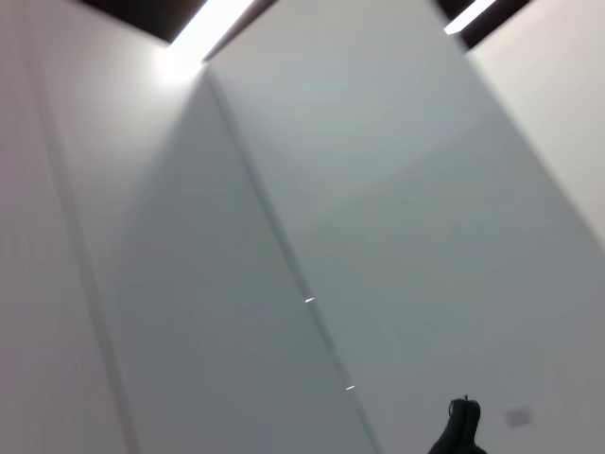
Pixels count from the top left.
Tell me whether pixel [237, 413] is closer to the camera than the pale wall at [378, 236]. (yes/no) Yes.
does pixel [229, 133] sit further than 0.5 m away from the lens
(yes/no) Yes.
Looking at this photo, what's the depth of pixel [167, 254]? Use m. That's 0.660 m.
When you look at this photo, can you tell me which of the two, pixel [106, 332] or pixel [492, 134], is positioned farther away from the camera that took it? Pixel [492, 134] is farther.
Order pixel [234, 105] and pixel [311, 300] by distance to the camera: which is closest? It looks like pixel [311, 300] is nearer.
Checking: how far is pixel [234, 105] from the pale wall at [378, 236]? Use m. Roughly 0.363 m.
